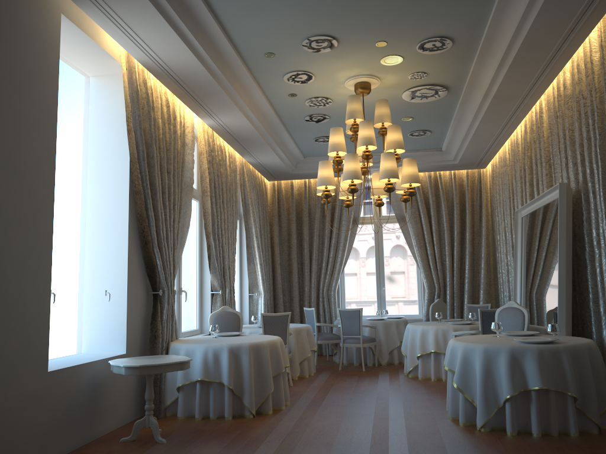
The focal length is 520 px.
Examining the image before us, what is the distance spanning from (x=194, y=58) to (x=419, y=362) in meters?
5.63

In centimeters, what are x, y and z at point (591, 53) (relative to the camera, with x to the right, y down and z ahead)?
(323, -194, 587)

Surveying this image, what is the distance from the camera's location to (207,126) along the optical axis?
860cm

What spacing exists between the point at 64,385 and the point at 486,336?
14.9 ft

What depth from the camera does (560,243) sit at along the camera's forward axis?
6.15m

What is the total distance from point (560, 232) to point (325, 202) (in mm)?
2988

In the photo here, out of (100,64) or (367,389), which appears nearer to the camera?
(100,64)

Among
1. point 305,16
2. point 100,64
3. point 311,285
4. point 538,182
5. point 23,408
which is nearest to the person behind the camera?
point 23,408

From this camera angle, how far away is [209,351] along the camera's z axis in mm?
6014

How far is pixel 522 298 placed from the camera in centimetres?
808

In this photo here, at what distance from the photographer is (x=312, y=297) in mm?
11852

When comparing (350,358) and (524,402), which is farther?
(350,358)

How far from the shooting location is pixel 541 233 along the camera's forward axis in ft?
23.6

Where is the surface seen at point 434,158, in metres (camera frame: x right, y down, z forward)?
(2.78, -1.45, 11.14)

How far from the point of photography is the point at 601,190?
5.67 metres

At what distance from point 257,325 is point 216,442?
13.0 ft

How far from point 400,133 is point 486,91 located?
4.86 ft

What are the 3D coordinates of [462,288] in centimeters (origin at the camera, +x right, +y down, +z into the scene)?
(354, 136, 1166)

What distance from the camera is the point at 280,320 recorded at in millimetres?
8022

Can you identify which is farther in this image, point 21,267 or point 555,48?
point 555,48

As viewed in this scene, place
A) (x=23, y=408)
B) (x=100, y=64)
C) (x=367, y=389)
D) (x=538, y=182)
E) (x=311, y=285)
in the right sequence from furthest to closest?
(x=311, y=285) → (x=538, y=182) → (x=367, y=389) → (x=100, y=64) → (x=23, y=408)

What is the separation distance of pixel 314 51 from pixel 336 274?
6.33 meters

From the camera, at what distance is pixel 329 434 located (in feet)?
17.0
